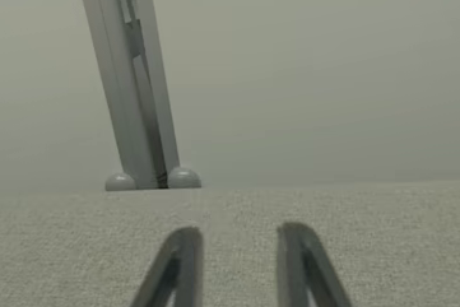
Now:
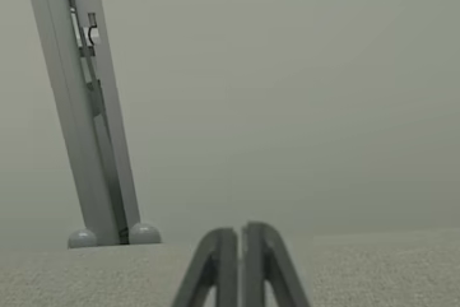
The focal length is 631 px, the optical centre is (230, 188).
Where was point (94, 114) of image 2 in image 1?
[133, 55]
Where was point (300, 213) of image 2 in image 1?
[348, 161]
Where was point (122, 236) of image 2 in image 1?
[161, 180]
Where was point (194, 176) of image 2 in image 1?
[236, 120]
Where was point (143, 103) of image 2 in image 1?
[184, 41]
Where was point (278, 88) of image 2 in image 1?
[329, 25]
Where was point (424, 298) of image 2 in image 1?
out of view
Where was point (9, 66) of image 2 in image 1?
[44, 0]
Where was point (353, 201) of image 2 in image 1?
[406, 150]
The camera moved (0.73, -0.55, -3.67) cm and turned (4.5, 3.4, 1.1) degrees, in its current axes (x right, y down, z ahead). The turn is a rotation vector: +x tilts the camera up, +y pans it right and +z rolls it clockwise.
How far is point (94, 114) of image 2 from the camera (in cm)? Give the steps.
In image 1: (133, 55)
Lens distortion: small
With the camera's turn undone = (133, 55) rotated by (-4.5, -3.4, -1.1) degrees = (94, 107)
Parallax in y = 107 - 114 = -7 px, too small to triangulate
Estimated depth ~ 73.1 cm
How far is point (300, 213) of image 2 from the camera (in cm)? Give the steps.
In image 1: (348, 161)
Lens distortion: small
With the camera's turn undone = (348, 161) rotated by (-4.5, -3.4, -1.1) degrees = (310, 209)
Parallax in x = 310 - 300 = 10 px
Pixels from centre = 310 - 230 = 80 px
Depth = (focal length * move right - pixels from centre * move ahead) / parallax = (631 * 0.73 - 80 * (-3.67)) / 10 = (460.63 - (-293.6)) / 10 = 754.23 / 10 = 75.4 cm
